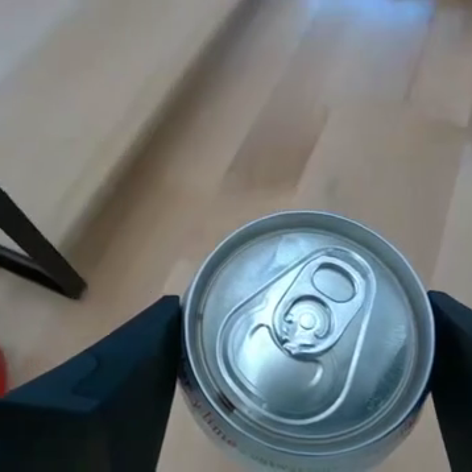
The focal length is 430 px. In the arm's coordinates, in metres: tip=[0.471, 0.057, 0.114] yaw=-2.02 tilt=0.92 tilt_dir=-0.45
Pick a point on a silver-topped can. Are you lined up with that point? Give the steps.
Silver-topped can: at (306, 324)
Spot straight below the gripper: (279, 313)
Gap right in the image ≈ 0.003 m
Gap up in the image ≈ -0.009 m
Image right, in the arm's axes = (cos(yaw), sin(yaw)) = (cos(-2.02), sin(-2.02)) = (-0.434, -0.901)
Image up, in the arm's axes = (-sin(yaw), cos(yaw)) = (0.901, -0.434)
Move = gap right * image right + gap up * image up = 0.003 * (-0.434, -0.901) + (-0.009) * (0.901, -0.434) = (-0.009, 0.001) m
Target = tip + move = (0.471, 0.057) + (-0.009, 0.001) = (0.462, 0.058) m
Distance to move = sqrt((-0.009)^2 + 0.001^2) = 0.009 m
Lined up (within 0.02 m)? 0.009 < 0.02, so yes
